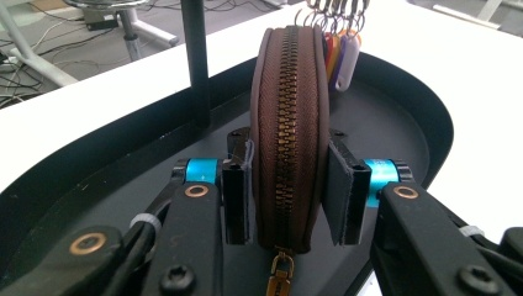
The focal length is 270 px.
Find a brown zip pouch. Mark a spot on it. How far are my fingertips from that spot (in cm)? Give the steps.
Where the fingertips would meet: pixel (284, 165), depth ≈ 11.4 cm
Brown zip pouch: pixel (289, 95), depth ≈ 9.2 cm
Ahead = object depth - fingertip depth = 9.2 - 11.4 = -2.2 cm
Right of the fingertips ≈ 0.0 cm
Down from the fingertips ≈ -2.5 cm
Straight-line distance = sqrt(ahead^2 + right^2 + down^2) = sqrt((-2.2)^2 + 0.0^2 + (-2.5)^2) = 3.3 cm
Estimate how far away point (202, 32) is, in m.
0.15
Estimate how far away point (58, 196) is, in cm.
15.0
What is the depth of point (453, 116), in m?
0.23
